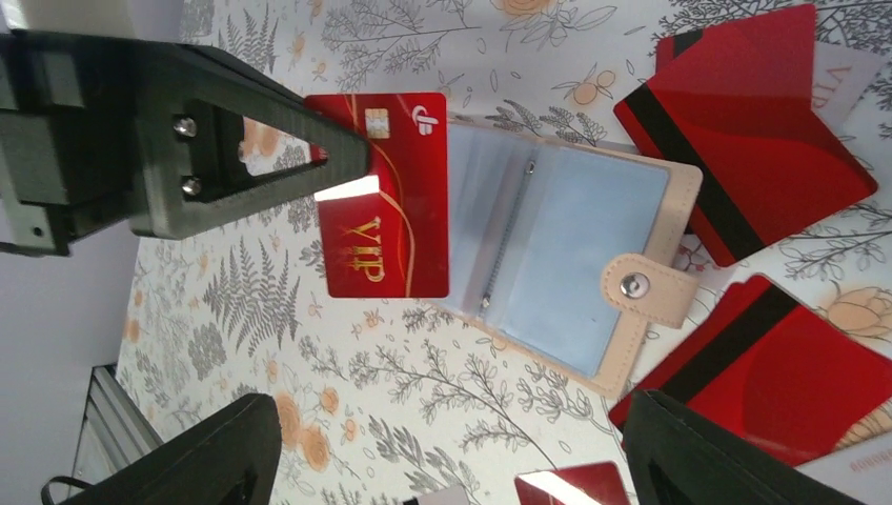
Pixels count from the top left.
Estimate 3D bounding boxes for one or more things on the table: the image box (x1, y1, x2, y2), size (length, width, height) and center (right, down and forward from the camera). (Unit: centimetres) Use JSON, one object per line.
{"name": "beige card holder", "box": [434, 136, 702, 398], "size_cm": [10.1, 7.1, 3.7], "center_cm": [6.4, 0.8, 18.8]}

